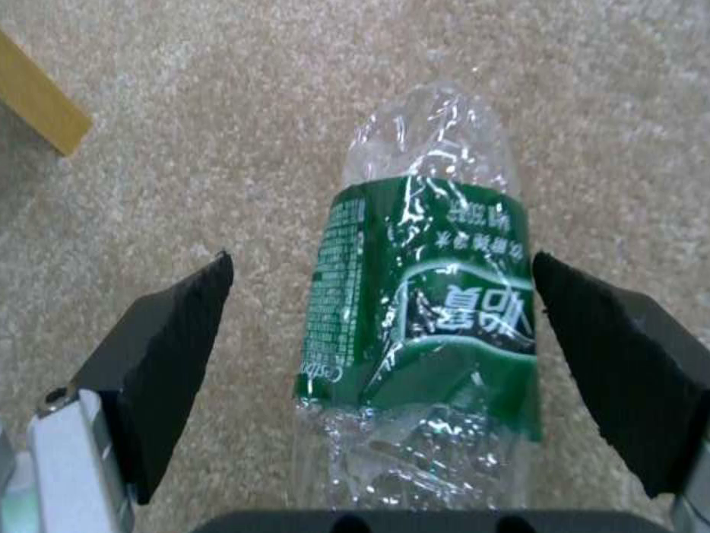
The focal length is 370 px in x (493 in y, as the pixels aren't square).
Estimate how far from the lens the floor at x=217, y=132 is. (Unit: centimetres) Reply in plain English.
From the lens, the floor at x=217, y=132 is about 21.3 cm away.

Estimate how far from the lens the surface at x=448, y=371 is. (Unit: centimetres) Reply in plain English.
From the lens, the surface at x=448, y=371 is about 10.4 cm away.

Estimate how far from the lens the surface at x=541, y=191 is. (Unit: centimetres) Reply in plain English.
From the lens, the surface at x=541, y=191 is about 15.6 cm away.

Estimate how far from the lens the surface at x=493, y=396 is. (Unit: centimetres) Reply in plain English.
From the lens, the surface at x=493, y=396 is about 10.2 cm away.

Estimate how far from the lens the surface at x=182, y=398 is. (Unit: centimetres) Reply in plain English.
From the lens, the surface at x=182, y=398 is about 9.1 cm away.

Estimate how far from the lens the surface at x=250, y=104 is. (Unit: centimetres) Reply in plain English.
From the lens, the surface at x=250, y=104 is about 21.3 cm away.

